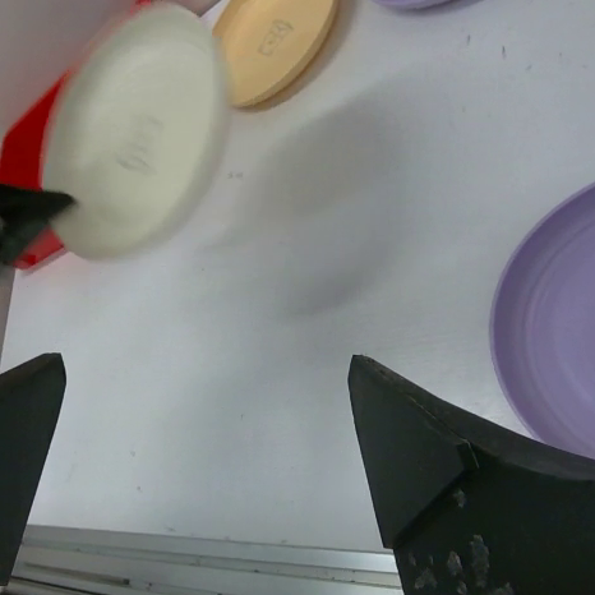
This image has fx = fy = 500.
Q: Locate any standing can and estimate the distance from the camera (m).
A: Not in the image
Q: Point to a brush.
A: No brush in this image
